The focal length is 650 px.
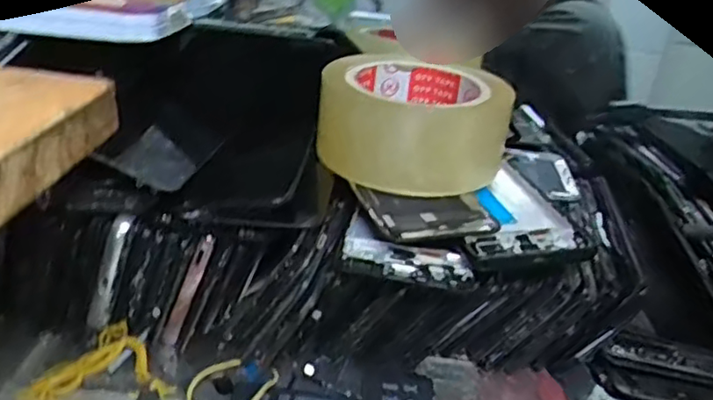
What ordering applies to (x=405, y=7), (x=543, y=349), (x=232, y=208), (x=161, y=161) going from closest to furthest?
(x=232, y=208) < (x=543, y=349) < (x=161, y=161) < (x=405, y=7)

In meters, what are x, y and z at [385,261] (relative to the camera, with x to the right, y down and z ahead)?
(0.015, 0.031, 0.329)

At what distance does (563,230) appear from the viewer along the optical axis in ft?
1.149

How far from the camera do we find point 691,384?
1.117 ft

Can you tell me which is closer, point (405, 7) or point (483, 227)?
point (483, 227)

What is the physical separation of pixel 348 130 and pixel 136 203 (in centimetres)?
12.0

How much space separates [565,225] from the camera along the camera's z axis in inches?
13.84

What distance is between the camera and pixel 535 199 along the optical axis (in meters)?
0.378

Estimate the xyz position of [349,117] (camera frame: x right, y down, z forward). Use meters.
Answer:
(-0.004, -0.046, 0.363)

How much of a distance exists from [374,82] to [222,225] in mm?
146

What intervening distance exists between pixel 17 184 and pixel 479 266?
0.220 meters

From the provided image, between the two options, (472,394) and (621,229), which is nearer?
(472,394)

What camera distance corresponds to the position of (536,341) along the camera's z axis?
35.1 centimetres

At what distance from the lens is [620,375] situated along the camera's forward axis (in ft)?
1.143

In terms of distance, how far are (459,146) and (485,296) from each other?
85 millimetres

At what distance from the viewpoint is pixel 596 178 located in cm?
45.0

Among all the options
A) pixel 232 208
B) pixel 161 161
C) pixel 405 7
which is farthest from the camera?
pixel 405 7

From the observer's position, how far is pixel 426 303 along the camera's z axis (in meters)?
0.338

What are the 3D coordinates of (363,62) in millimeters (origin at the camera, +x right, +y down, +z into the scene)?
(4, -85, 403)

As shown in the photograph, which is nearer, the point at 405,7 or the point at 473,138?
the point at 473,138

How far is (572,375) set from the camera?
35.9 centimetres

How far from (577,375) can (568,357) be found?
0.010m

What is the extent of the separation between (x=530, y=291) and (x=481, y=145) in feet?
0.286
